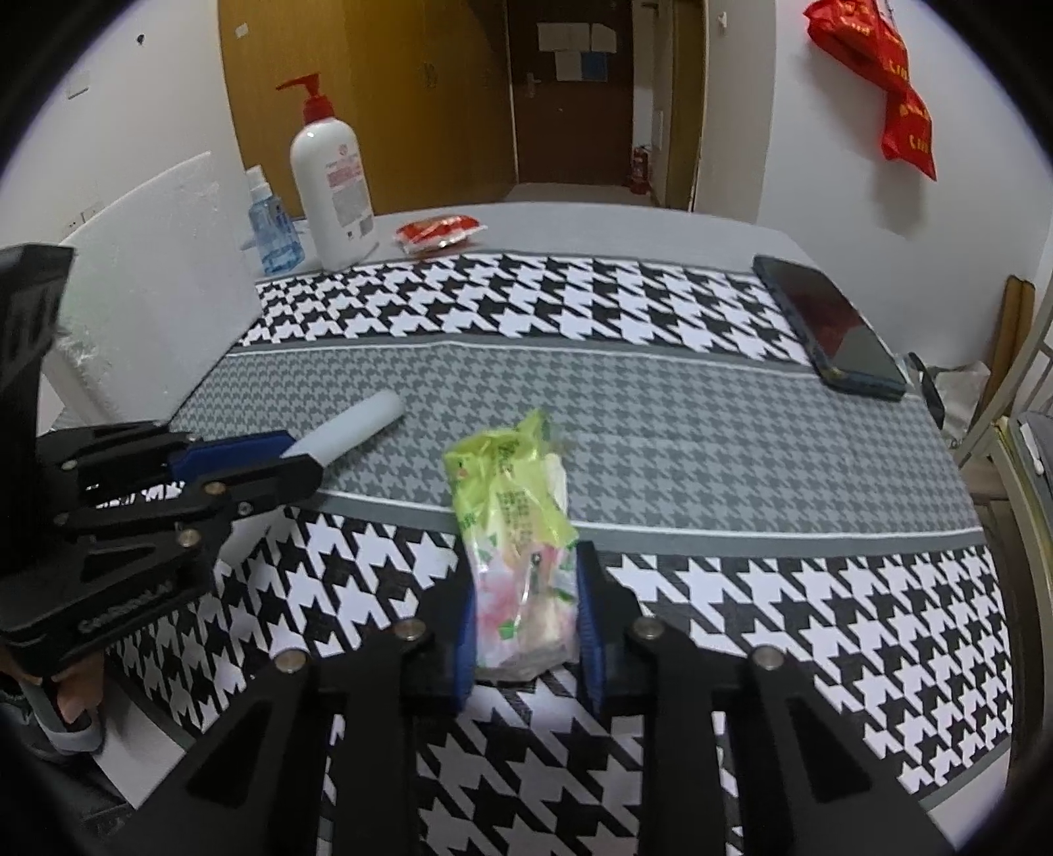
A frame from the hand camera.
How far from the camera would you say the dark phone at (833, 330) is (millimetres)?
About 206 millimetres
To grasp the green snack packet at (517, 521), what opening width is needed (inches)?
About 1.2 inches
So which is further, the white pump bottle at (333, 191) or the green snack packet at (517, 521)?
The white pump bottle
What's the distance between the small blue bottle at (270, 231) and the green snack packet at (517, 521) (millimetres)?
About 422 millimetres
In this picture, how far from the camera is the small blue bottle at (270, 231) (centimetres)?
About 31.8 centimetres
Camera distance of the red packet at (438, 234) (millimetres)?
About 300 millimetres
